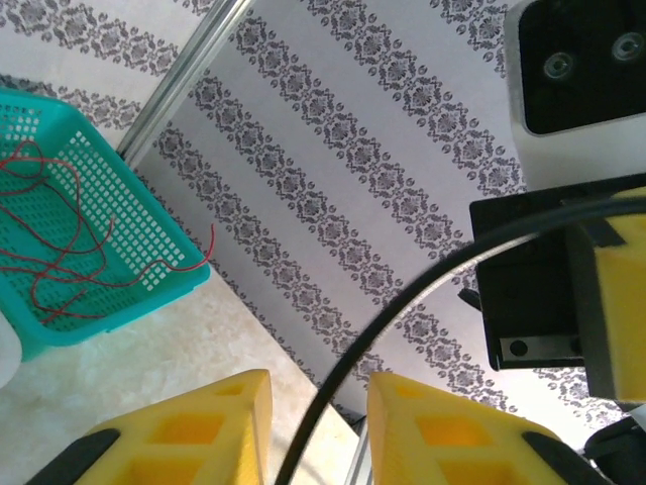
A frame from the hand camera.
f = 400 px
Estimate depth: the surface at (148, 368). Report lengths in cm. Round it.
51
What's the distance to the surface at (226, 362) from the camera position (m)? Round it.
0.62
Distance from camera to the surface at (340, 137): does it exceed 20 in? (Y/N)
Y
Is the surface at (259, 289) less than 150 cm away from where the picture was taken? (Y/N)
Y
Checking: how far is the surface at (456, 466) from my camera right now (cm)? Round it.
6
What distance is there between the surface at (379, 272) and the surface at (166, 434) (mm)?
671
